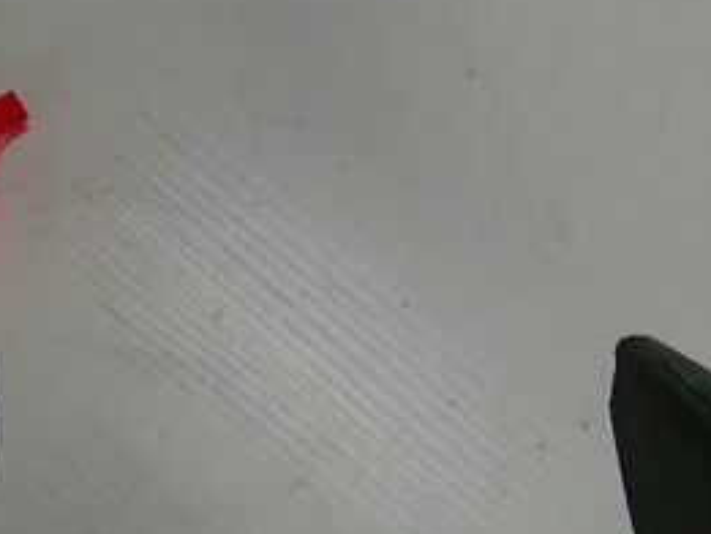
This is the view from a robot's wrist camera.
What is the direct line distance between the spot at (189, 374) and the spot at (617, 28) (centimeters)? roughly 19.7 centimeters
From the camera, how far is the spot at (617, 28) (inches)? Maybe 15.2 inches.
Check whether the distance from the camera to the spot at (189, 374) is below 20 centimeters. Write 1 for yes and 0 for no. 0
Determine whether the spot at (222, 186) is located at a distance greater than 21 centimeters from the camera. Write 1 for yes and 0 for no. 1
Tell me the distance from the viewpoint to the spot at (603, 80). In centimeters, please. I'd say 38.2 centimeters.
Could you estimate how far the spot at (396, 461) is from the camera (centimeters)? About 34.1 centimeters.
